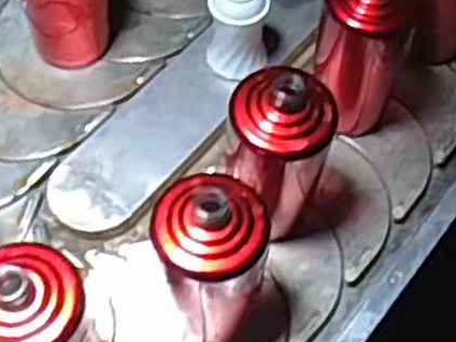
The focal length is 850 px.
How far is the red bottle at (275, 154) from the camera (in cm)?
71.0
